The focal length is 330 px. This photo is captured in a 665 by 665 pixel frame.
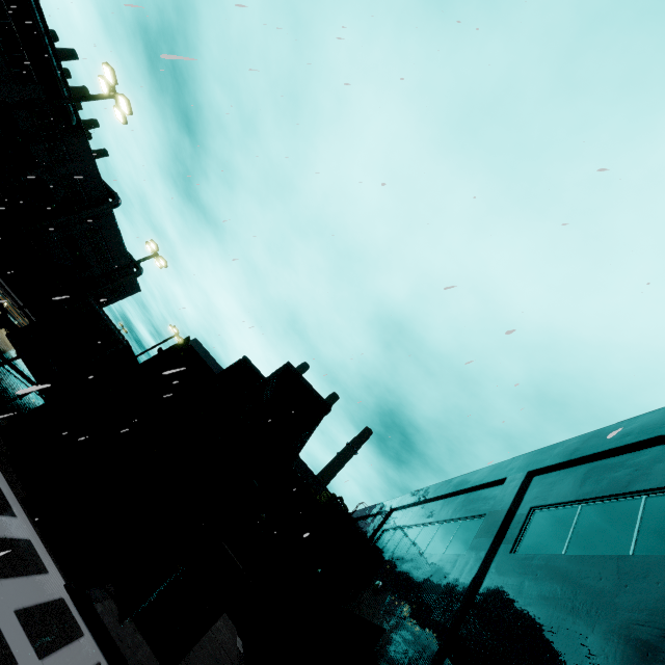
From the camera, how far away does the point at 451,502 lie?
13602mm

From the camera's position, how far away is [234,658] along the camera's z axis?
1584 cm

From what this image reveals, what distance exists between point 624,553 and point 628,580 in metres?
0.72

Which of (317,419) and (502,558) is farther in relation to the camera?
(317,419)

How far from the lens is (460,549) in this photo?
10.5 m

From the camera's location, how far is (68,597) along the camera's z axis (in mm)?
6844

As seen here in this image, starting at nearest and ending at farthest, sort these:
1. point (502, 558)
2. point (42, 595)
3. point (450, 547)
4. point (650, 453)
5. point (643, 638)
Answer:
point (643, 638) → point (42, 595) → point (650, 453) → point (502, 558) → point (450, 547)

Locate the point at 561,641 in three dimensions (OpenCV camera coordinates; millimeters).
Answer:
(3822, 5157, 5547)

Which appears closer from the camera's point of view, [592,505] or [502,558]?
[592,505]

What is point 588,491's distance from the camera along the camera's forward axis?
306 inches

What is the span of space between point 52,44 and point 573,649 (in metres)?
50.6

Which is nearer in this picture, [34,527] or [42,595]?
[42,595]

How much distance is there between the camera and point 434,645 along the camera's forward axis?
752 centimetres

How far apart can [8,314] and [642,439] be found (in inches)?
798

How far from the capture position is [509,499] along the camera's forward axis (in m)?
9.81

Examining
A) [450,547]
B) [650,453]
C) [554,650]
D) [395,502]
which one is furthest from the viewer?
[395,502]

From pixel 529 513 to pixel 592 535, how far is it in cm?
223

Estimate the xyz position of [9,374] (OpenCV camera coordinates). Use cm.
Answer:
(-1448, 189, 1492)

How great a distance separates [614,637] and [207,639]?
15.1m

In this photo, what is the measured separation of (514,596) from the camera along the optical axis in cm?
709

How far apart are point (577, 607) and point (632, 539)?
1620 millimetres

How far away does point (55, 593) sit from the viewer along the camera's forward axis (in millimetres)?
6539

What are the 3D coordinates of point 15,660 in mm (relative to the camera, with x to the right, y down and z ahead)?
(-4363, 4506, 4570)
